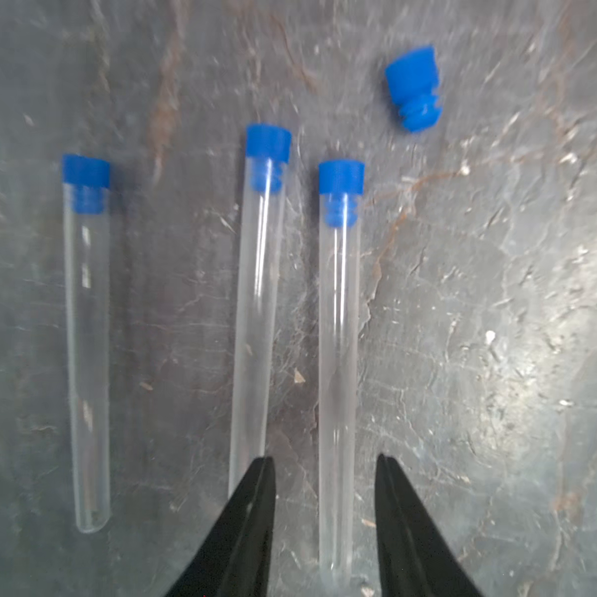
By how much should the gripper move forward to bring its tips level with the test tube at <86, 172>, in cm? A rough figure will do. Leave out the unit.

7

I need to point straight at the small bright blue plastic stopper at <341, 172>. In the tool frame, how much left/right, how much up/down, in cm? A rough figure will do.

right 1, up 7

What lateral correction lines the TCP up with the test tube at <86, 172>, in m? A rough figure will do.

left 0.09

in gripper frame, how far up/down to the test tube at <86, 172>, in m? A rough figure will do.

up 0.07

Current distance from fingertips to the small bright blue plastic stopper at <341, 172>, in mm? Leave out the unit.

90

